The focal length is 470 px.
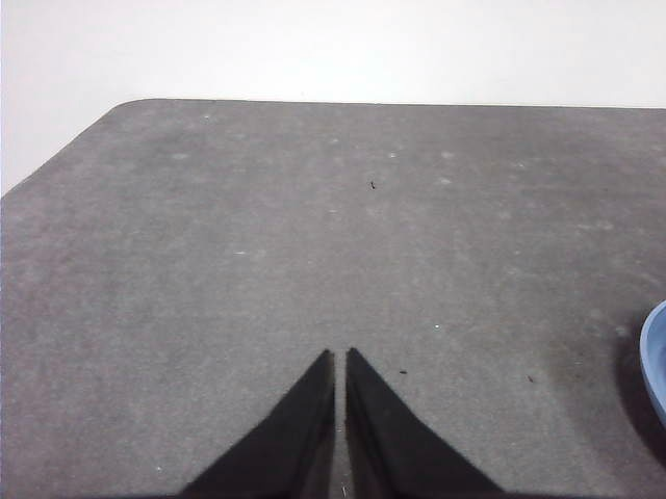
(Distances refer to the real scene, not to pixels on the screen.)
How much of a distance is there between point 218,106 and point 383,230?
391mm

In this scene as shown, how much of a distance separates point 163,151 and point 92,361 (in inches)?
12.56

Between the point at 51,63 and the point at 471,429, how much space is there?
28.06 inches

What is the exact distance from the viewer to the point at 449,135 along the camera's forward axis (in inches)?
23.65

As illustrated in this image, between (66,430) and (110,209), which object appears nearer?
(66,430)

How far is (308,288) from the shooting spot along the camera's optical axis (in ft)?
1.097

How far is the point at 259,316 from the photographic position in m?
0.308

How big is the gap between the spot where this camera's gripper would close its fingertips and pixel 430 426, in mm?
141

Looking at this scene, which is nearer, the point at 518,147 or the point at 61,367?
the point at 61,367

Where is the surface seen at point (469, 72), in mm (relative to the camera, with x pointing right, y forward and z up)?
(187, 688, 259)

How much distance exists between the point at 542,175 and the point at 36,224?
485 mm

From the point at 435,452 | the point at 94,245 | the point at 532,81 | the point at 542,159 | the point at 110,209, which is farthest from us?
the point at 532,81

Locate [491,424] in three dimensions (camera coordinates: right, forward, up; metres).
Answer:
(0.077, 0.244, -0.090)

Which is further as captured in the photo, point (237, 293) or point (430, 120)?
point (430, 120)

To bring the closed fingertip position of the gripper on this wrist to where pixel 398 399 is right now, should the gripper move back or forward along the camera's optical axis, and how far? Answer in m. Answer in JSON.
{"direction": "back", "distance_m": 0.028}

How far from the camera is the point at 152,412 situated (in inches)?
9.66

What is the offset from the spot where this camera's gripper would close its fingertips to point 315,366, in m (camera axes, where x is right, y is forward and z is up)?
(-0.007, -0.012, 0.002)

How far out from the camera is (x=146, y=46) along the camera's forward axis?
651 millimetres

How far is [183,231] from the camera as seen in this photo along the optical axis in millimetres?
393

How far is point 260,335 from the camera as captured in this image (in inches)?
11.56

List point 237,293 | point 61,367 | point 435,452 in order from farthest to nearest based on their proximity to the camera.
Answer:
point 237,293 > point 61,367 > point 435,452

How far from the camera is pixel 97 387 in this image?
0.258 meters

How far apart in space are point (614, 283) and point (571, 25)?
47.2cm

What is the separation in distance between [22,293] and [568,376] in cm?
35.2

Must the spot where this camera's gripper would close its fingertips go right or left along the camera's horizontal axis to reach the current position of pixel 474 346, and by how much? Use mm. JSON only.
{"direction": "right", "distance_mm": 81}

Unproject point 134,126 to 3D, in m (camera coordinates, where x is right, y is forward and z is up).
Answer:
(-0.261, 0.601, 0.157)

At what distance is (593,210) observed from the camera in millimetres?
443
